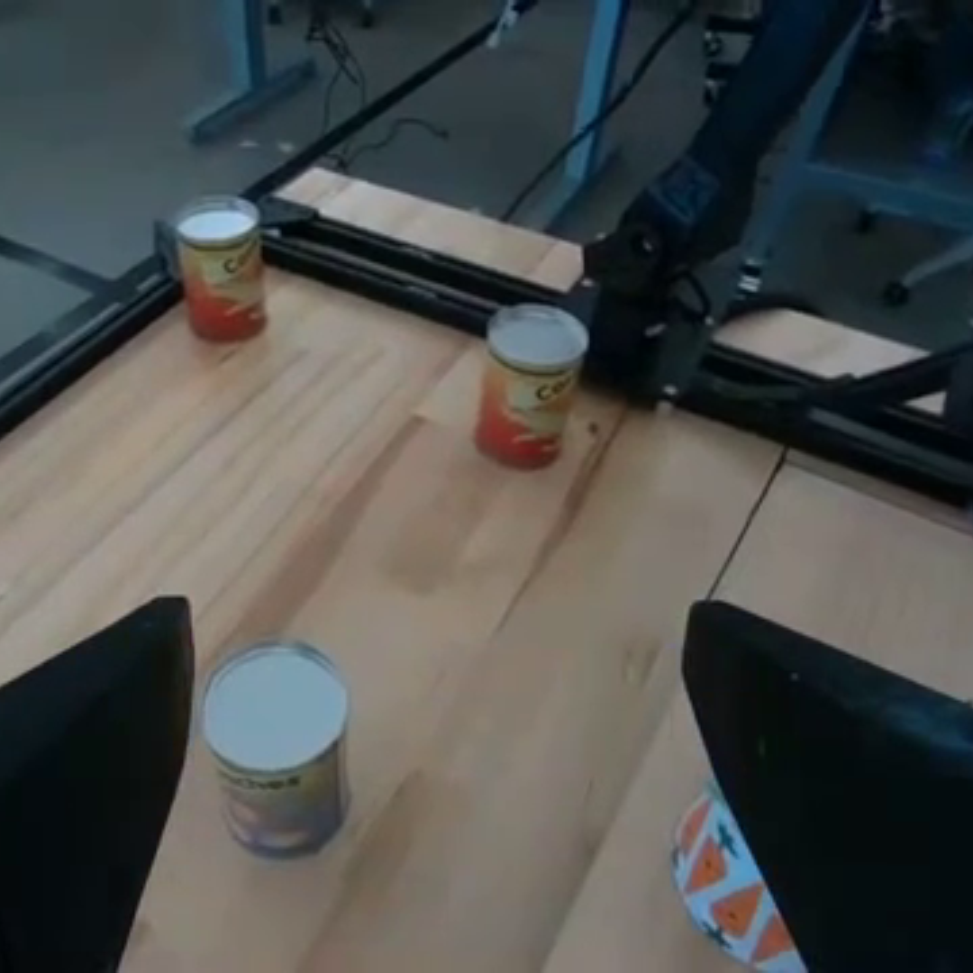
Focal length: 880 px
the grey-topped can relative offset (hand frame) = 54 mm left / 180 mm down / 228 mm forward
